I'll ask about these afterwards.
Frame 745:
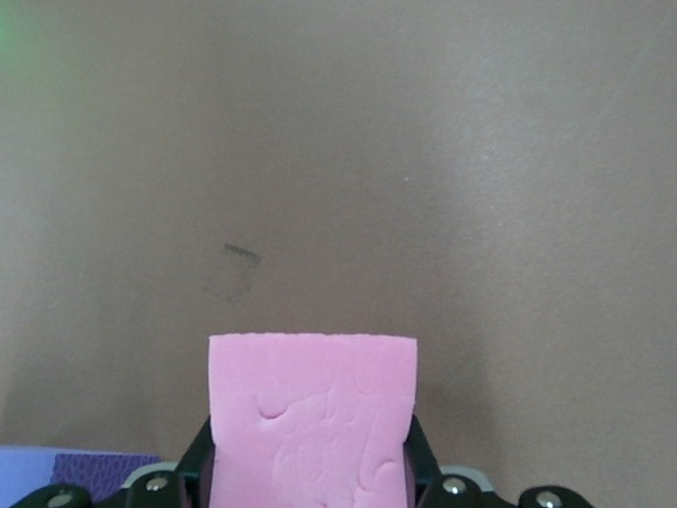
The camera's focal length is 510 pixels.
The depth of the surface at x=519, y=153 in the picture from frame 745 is 22 cm.
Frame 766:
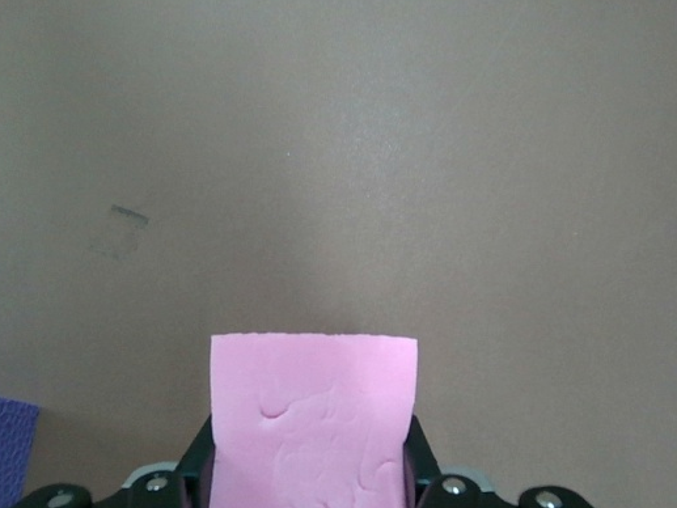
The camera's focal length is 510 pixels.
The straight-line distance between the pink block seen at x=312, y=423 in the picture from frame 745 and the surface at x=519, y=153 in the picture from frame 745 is 15 cm.
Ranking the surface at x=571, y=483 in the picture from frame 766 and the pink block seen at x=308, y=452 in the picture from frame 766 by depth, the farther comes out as the surface at x=571, y=483 in the picture from frame 766.
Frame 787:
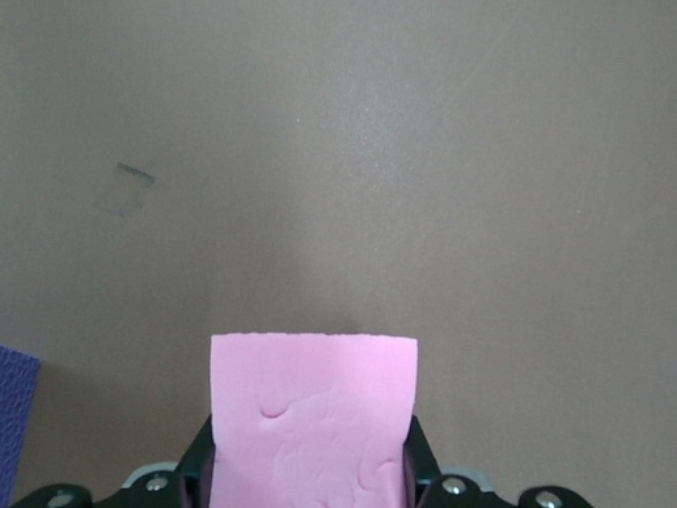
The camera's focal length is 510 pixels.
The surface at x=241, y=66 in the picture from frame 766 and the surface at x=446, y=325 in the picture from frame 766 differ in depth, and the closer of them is the surface at x=446, y=325 in the picture from frame 766.
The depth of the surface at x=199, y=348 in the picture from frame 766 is 22 cm.
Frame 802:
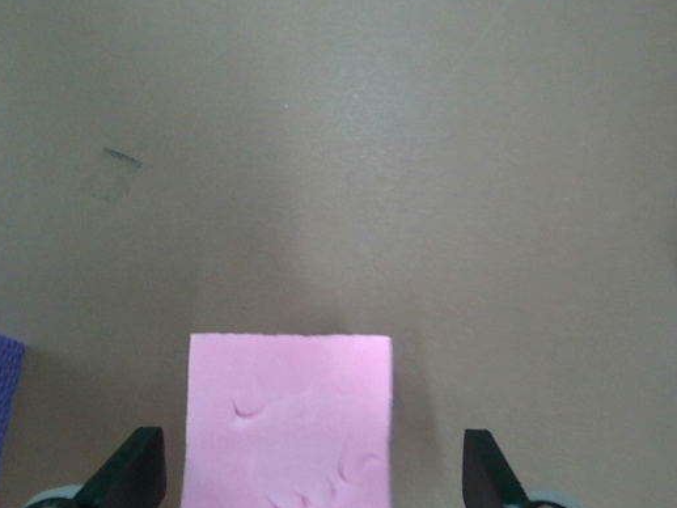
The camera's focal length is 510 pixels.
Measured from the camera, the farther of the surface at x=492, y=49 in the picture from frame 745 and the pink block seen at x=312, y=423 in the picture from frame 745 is the surface at x=492, y=49 in the picture from frame 745.
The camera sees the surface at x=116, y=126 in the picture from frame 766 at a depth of 26 cm.
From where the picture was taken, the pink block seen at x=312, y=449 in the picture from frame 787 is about 13 cm away.
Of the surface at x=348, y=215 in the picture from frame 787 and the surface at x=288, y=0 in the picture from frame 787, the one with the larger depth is the surface at x=288, y=0 in the picture from frame 787.
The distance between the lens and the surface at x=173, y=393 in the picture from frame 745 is 21 cm.
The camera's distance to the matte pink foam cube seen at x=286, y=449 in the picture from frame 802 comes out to 14 cm.
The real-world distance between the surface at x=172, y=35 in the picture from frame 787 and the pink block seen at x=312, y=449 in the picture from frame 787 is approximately 23 cm.
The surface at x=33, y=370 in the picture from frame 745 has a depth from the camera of 23 cm.
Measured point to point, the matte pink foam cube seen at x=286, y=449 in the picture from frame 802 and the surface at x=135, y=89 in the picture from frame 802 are 19 cm apart.
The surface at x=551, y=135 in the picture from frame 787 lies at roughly 25 cm from the camera.
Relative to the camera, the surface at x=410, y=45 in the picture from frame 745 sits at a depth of 25 cm.
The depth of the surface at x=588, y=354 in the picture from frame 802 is 21 cm.
